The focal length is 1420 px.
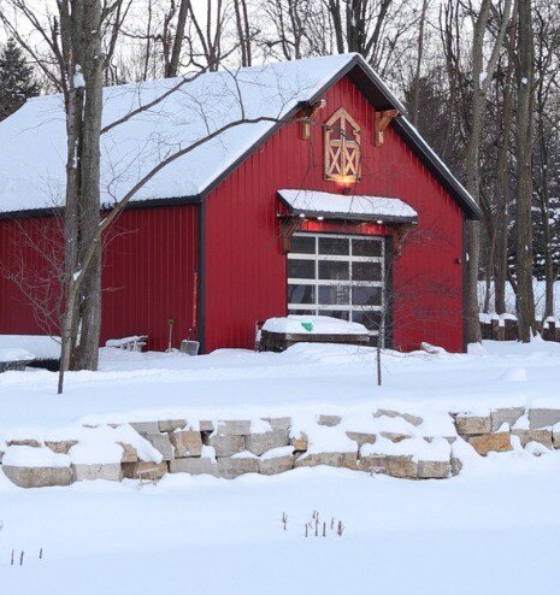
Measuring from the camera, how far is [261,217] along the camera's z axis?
19382mm

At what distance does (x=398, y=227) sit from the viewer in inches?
834

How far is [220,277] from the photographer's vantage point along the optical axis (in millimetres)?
18674

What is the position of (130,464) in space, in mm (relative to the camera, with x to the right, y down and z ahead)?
(-1066, 1183, 10247)

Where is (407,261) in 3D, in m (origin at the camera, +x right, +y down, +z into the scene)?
(1.91, -0.54, 21.57)

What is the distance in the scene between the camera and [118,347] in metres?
19.4

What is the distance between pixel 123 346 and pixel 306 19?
14722 mm

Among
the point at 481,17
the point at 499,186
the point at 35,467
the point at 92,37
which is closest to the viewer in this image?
the point at 35,467

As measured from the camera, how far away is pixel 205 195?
1835 centimetres

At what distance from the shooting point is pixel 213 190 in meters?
18.5

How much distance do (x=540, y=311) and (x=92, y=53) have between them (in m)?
27.4

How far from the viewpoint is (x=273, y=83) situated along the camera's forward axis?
2073 cm

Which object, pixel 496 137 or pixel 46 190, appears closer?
pixel 46 190

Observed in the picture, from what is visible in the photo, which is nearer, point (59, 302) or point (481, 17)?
point (59, 302)

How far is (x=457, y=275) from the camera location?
22.4m

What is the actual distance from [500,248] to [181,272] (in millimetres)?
18088

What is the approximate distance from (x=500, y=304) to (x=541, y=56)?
5.70 m

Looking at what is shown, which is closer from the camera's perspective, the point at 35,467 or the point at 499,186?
the point at 35,467

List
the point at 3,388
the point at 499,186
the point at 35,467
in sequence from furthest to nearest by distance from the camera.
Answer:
the point at 499,186 > the point at 3,388 > the point at 35,467

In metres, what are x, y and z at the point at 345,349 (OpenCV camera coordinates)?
(0.80, 0.64, 18.00)

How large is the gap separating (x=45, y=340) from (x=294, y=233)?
12.3ft

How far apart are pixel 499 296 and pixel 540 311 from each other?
829 cm

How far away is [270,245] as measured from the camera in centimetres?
1951
